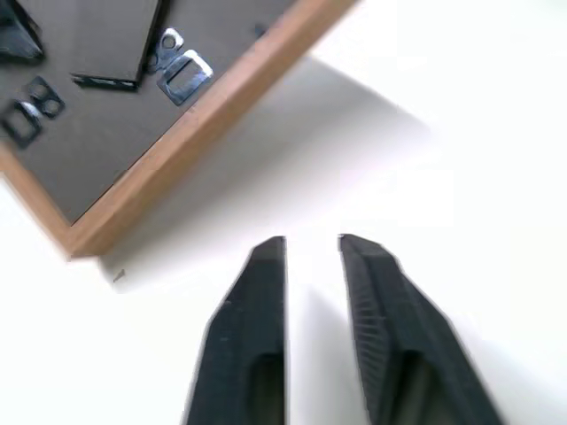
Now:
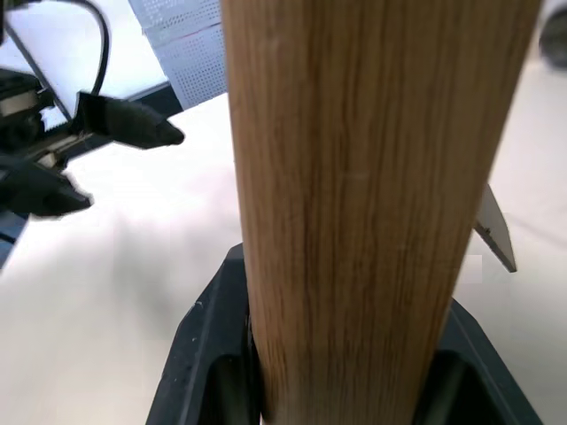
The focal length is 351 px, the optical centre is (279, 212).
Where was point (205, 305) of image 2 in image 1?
on the gripper
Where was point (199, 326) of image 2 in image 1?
on the gripper
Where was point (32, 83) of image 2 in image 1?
out of view
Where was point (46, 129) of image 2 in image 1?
out of view
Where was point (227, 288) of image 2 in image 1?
on the gripper
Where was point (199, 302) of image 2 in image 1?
on the gripper
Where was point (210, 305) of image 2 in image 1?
on the gripper
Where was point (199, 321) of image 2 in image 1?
on the gripper
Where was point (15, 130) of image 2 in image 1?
out of view
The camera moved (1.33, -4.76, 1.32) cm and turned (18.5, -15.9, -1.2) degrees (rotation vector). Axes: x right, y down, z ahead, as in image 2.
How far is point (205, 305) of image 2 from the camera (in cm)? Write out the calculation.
Same point in image 1: it moves with the camera, so can't triangulate
Depth by eye ≈ 6.6 cm
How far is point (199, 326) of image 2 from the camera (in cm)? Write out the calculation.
Same point in image 1: it moves with the camera, so can't triangulate
Depth by eye ≈ 6.2 cm
